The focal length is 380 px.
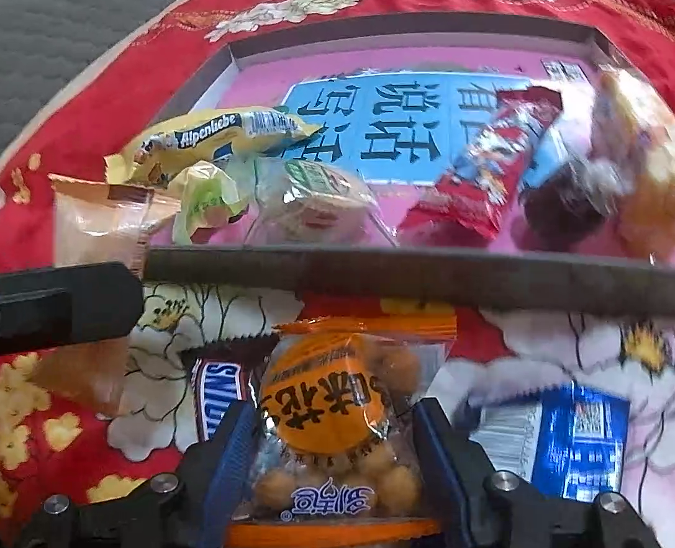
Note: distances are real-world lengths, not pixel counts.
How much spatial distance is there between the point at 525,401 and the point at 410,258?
5.8cm

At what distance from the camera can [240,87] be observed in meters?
0.272

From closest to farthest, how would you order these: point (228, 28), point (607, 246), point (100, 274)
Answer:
point (100, 274)
point (607, 246)
point (228, 28)

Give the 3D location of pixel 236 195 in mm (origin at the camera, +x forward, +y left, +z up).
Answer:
(163, 44, 35)

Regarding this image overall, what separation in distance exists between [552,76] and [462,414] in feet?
0.754

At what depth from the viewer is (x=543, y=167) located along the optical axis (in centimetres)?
15.9

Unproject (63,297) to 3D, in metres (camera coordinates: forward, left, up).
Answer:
(0.069, 0.062, -0.004)

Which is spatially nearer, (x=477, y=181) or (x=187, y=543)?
(x=187, y=543)

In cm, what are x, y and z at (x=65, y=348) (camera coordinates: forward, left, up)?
(8.5, 7.5, -1.9)

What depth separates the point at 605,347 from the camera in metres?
0.110

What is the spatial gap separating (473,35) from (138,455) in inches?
12.97

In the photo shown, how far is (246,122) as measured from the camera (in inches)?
7.27

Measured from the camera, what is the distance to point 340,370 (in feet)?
0.342

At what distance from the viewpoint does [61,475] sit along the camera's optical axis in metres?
0.118

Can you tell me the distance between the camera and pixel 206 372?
134 mm

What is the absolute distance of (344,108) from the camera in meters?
0.219

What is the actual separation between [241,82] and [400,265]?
242mm

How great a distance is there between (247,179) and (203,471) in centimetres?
12.7

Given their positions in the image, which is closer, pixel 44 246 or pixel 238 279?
pixel 238 279

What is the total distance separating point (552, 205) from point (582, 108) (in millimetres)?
122

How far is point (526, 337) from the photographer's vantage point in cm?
12.1

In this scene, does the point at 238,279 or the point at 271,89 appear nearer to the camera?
the point at 238,279

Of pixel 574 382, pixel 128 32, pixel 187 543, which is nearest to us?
pixel 187 543
